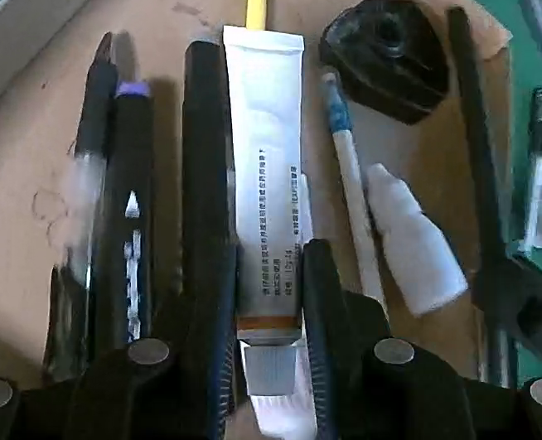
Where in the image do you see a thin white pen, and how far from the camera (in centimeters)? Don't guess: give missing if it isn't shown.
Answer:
350,173, 21.1 centimetres
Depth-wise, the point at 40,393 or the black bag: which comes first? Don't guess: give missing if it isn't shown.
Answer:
missing
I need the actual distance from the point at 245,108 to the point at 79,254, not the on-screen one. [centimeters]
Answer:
6.9 centimetres
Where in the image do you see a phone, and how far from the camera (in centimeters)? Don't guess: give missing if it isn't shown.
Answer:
missing
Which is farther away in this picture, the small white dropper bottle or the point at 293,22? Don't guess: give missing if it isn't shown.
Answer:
the point at 293,22
